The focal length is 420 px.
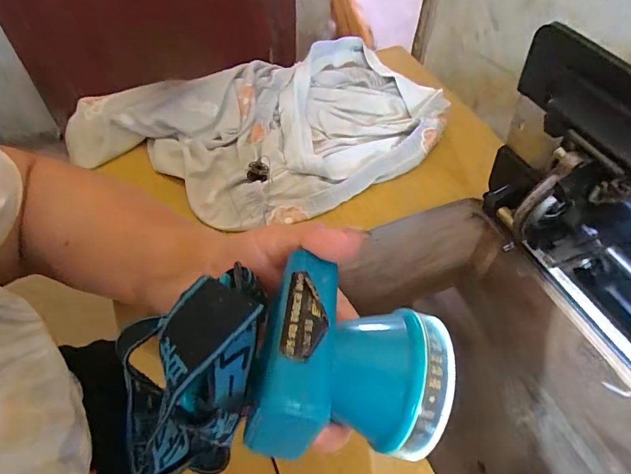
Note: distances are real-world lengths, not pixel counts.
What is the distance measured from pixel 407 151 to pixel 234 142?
0.581ft

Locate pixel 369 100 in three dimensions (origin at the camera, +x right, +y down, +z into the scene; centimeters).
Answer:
(6.2, -15.6, 48.0)

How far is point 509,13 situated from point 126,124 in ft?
1.691

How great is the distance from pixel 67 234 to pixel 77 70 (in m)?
0.265

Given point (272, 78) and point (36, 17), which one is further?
point (272, 78)

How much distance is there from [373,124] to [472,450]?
401 mm

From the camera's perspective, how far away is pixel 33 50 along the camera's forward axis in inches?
16.42

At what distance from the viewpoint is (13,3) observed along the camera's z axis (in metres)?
0.376

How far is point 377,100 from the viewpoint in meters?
0.479

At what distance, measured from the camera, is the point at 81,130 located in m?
0.429

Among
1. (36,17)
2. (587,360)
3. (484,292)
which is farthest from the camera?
(484,292)

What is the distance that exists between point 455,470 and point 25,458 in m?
0.456

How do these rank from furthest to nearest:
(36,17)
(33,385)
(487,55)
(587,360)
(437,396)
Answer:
(487,55) → (587,360) → (36,17) → (33,385) → (437,396)

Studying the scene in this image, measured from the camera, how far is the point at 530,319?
481mm

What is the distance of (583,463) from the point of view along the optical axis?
1.483 ft

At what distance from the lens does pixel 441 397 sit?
154 millimetres

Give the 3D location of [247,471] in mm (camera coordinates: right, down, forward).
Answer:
(-42, 145, 257)

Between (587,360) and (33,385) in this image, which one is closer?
(33,385)

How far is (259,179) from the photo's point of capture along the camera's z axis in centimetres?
39.3

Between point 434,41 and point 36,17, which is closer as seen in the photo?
point 36,17

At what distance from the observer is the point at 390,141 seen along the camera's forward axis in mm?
435

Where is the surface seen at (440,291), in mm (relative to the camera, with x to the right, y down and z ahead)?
(172, 75, 575)

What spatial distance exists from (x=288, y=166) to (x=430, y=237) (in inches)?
6.71
